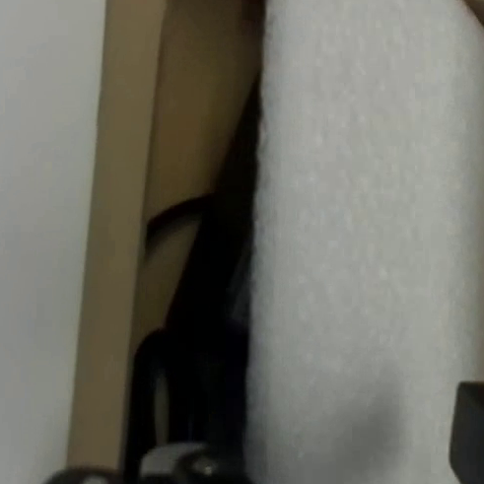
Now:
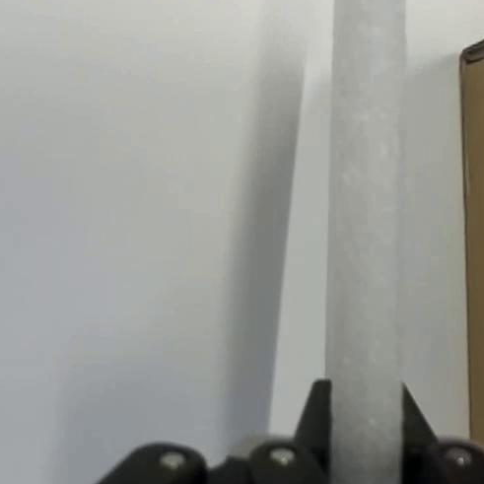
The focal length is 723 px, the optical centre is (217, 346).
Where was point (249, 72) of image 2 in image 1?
out of view
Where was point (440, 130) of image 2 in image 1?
[70, 44]
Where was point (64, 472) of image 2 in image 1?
out of view
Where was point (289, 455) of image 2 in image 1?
on the gripper
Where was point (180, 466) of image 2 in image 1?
on the gripper
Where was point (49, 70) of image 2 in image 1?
out of view
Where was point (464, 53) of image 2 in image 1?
out of view
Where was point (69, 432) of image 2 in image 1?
out of view
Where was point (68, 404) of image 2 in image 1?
out of view
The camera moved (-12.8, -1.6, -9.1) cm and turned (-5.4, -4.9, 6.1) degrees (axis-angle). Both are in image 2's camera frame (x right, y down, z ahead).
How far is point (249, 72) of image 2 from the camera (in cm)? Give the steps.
Match in image 1: out of view, so can't triangulate
Estimated depth ≈ 25.9 cm
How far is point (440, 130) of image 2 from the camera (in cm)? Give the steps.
Match in image 1: (70, 44)
Lens distortion: small
Without the rotation = (70, 44) rotated by (5.4, 4.9, -6.1) degrees = (93, -19)
Shift in x = 93 - 440 = -347 px
Pixels from centre = 93 - 217 = -124 px
Depth = (focal length · move right - pixels from centre · move ahead) / shift = (723 · (-12.8) - (-124) · (-9.1)) / (-347) = (-9254.4 - 1128.4) / (-347) = -10382.8 / (-347) = 29.9 cm
